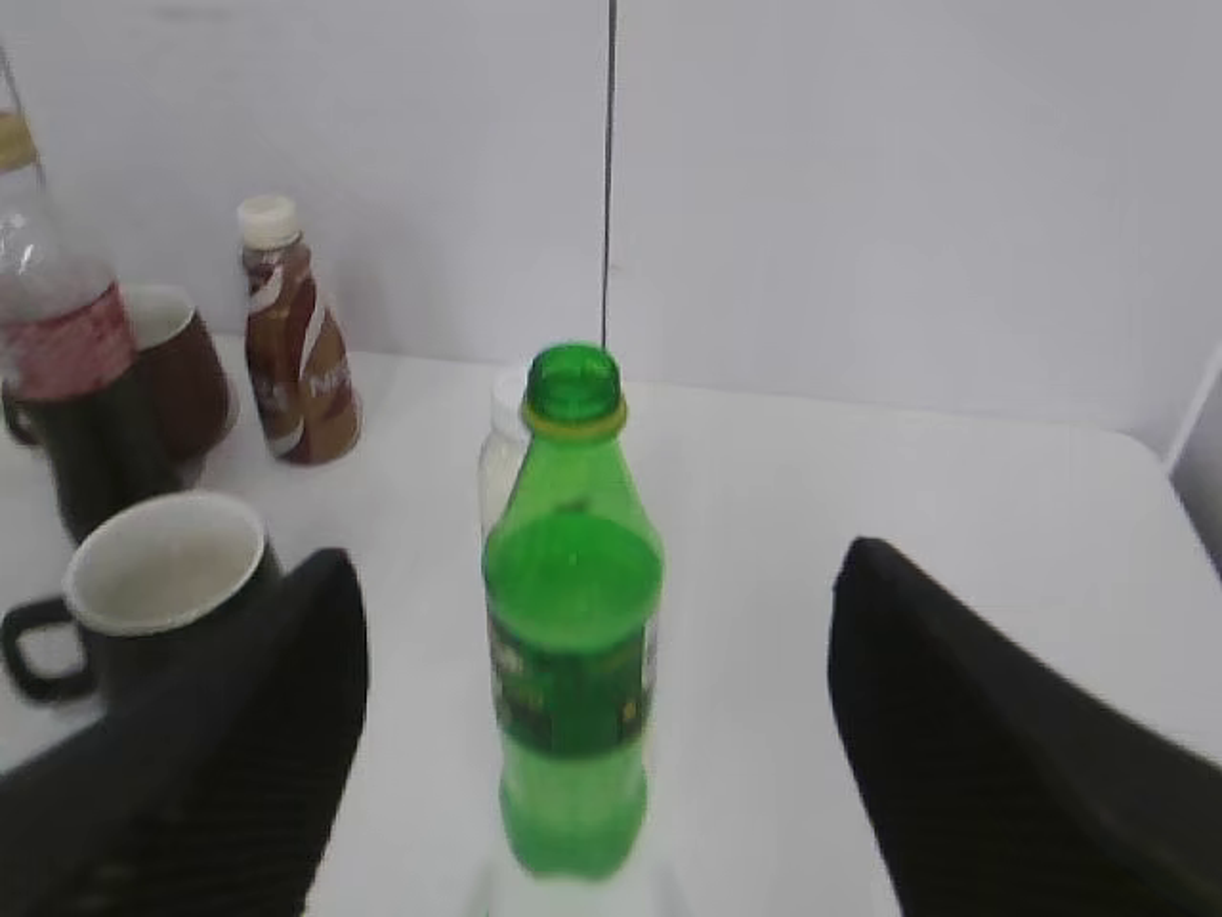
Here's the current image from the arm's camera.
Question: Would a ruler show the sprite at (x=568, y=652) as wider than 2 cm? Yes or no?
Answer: Yes.

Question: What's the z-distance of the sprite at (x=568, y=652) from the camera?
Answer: Approximately 28.3 cm.

